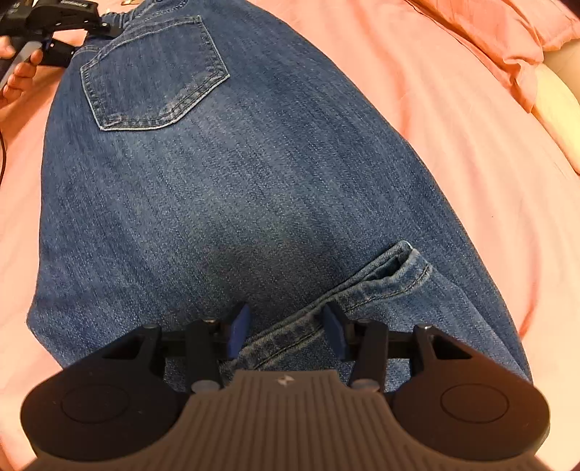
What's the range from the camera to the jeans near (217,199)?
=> 154 millimetres
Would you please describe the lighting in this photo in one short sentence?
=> The scene is brightly and fairly evenly lit.
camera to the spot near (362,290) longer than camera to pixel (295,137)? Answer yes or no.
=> No
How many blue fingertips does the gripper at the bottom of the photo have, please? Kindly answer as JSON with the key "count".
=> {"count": 2}
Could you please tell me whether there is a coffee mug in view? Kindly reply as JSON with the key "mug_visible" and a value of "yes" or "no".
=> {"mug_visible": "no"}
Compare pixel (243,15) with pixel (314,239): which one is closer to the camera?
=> Pixel (314,239)
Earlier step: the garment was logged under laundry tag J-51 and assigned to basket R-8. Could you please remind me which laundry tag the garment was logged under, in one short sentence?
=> The garment was logged under laundry tag J-51.
